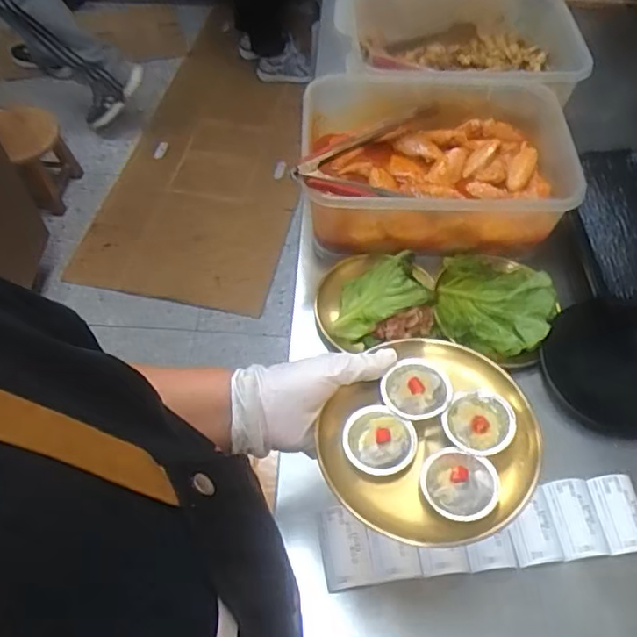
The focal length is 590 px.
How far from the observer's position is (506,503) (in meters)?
0.42

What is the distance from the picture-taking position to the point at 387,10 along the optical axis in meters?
1.08

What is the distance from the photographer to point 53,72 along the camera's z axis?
2.18 meters

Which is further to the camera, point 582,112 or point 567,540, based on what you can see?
point 582,112

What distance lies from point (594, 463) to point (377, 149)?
509 millimetres

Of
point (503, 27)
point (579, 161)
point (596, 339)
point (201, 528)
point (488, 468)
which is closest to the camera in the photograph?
point (201, 528)

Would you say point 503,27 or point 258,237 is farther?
point 258,237

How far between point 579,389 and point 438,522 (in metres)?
0.37

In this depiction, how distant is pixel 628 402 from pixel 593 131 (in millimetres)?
899

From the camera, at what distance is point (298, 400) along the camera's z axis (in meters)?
0.45

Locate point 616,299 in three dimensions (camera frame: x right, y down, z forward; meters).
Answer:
(0.356, -0.023, 0.709)

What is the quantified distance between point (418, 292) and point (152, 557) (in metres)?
0.54

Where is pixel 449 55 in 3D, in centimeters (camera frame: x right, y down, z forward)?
(22.1, -44.2, 99.8)

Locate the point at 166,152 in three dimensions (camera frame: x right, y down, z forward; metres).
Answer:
(-0.531, -0.580, 2.069)

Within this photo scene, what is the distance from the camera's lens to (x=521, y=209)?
28.35 inches

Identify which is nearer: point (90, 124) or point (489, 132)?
point (489, 132)

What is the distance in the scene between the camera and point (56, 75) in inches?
84.70

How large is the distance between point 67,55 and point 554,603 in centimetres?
213.9

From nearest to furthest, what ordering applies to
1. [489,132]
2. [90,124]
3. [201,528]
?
[201,528], [489,132], [90,124]

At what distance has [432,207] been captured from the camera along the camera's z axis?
71.7cm

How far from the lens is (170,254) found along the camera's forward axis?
1.88 meters

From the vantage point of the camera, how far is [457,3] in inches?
41.04

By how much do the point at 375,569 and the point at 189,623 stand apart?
373mm
